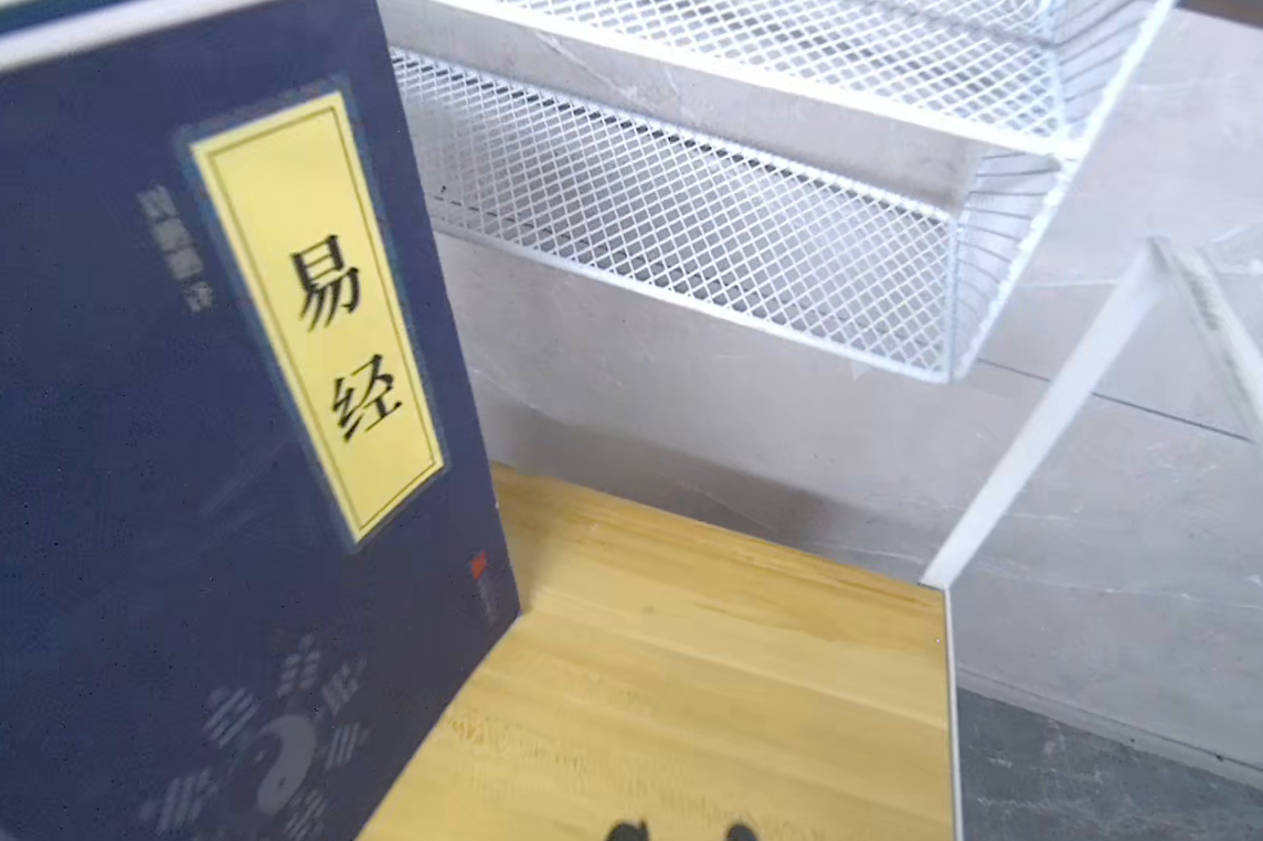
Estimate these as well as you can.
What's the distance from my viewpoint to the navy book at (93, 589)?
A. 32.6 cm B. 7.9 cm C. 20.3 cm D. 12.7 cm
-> D.
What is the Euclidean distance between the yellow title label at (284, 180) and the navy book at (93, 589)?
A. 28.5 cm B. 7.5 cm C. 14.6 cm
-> B.
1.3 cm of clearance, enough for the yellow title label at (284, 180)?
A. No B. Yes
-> A.
